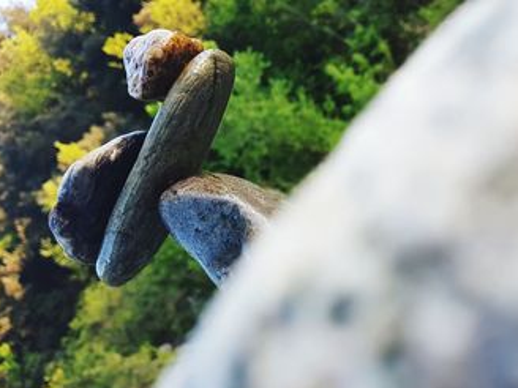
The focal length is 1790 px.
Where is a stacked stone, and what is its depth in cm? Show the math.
Pixel: (157, 163)
Opposite edges: (122, 283), (201, 43)
Size in pixels = sqrt((201 - 122)^2 + (283 - 43)^2) = 253 px
Actual size: about 23.9 cm
Distance = focal length * actual size / size in pixels = 1790 * 23.9 / 253 = 169.1 cm
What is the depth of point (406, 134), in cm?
78.2
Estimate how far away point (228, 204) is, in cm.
164.3
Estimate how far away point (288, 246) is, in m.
0.786
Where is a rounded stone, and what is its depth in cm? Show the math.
Pixel: (92, 196)
Opposite edges: (65, 253), (130, 133)
Size in pixels = sqrt((130 - 65)^2 + (253 - 133)^2) = 136 px
Actual size: about 13.0 cm
Distance = focal length * actual size / size in pixels = 1790 * 13.0 / 136 = 171.1 cm
